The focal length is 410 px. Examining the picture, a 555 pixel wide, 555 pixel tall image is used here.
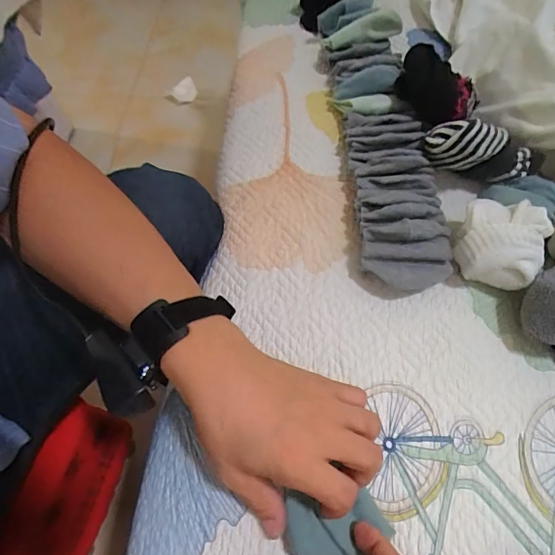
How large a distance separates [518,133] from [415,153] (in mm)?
123

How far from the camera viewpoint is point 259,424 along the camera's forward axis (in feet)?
0.948

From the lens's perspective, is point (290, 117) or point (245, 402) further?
point (290, 117)

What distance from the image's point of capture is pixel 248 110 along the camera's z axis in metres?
0.559

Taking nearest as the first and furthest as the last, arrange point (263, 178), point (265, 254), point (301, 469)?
point (301, 469)
point (265, 254)
point (263, 178)

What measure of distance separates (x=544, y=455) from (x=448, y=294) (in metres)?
0.169

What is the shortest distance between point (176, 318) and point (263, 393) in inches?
3.36

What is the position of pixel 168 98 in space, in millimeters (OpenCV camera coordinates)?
(-307, -508, 1251)

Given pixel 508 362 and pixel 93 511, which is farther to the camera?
pixel 93 511

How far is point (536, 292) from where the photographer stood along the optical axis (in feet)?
1.161

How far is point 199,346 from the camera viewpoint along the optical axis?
0.308 m

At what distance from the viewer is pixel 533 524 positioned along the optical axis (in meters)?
0.311

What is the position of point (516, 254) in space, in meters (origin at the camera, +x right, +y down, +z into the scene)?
(0.224, -0.021, 0.367)

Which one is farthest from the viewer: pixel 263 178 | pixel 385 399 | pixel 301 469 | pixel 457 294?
pixel 263 178

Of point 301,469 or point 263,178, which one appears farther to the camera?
point 263,178

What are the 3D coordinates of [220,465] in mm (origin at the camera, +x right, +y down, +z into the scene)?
(-41, 140, 304)

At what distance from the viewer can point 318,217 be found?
46.4 cm

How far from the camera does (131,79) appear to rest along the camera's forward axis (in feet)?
4.859

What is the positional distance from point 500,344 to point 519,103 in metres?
0.275

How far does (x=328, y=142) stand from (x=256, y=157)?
0.091 meters

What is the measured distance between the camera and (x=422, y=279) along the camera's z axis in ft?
1.284

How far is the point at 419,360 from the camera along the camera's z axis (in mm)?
382

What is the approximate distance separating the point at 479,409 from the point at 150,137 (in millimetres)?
1155
